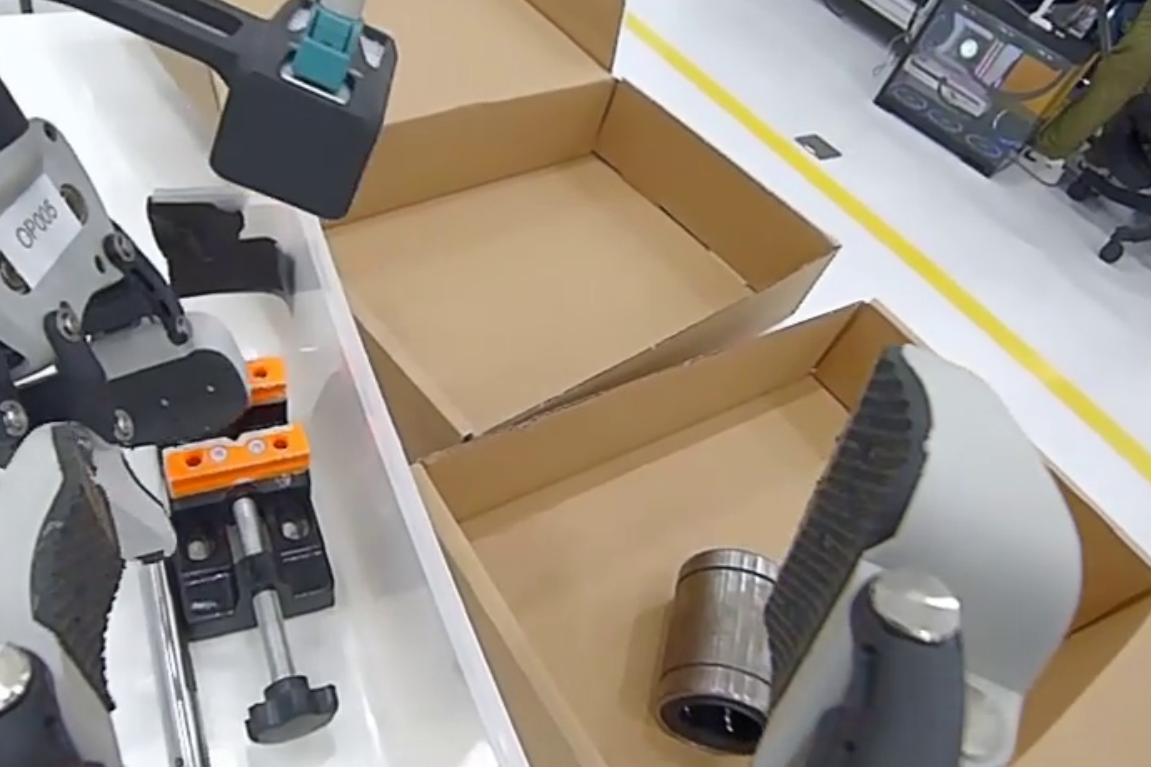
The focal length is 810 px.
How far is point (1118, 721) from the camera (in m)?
0.32
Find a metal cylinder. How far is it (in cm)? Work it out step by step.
Location: (711, 651)
Opposite edges: (701, 748), (740, 548)
Apparent size = sqrt((740 - 701)**2 + (748 - 548)**2) = 204 px
Physical size ~ 8.5 cm
Distance from the camera = focal length * physical size / apparent size = 810 * 8.5 / 204 = 33.8 cm
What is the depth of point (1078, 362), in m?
2.02
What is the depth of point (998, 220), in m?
2.40
